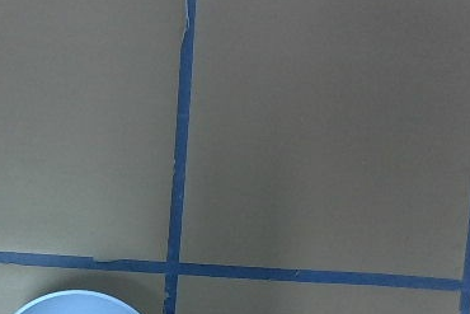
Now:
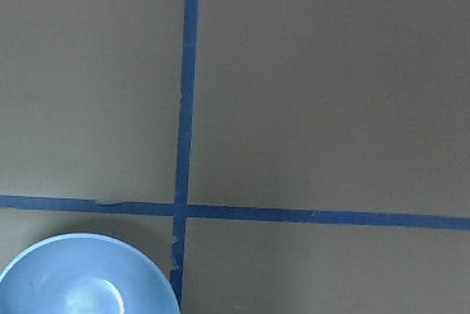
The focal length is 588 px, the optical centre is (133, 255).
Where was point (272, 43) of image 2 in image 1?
[257, 117]
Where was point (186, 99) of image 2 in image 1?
[177, 166]
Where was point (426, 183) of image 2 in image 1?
[402, 246]
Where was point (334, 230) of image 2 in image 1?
[317, 289]
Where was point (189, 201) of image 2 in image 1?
[181, 260]
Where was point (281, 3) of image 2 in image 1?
[265, 81]
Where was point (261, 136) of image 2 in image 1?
[247, 201]
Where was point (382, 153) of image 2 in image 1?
[361, 218]
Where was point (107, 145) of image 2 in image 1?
[104, 207]
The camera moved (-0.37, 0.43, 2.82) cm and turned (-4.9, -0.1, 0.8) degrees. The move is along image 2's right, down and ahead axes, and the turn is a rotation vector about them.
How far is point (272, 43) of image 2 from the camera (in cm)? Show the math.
In image 1: (257, 117)
Lens distortion: small
Corrected for the turn = (257, 117) rotated by (4.9, 0.1, -0.8) degrees = (259, 61)
Disparity in y = 61 - 43 = 18 px
Pixels from centre = 61 - 255 = -194 px
Depth = (focal length × move down - pixels from centre × move ahead) / disparity = (588 × 0.43 - (-194) × 2.82) / 18 = (252.84 - (-547.08)) / 18 = 799.92 / 18 = 44.4 cm
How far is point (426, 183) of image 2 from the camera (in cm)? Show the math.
In image 1: (402, 246)
Lens distortion: small
Corrected for the turn = (402, 246) rotated by (4.9, 0.1, -0.8) degrees = (404, 192)
Disparity in x = 404 - 426 = -22 px
Pixels from centre = 404 - 133 = 271 px
Depth = (focal length × move right - pixels from centre × move ahead) / disparity = (588 × (-0.37) - 271 × 2.82) / (-22) = (-217.56 - 764.22) / (-22) = -981.78 / (-22) = 44.6 cm
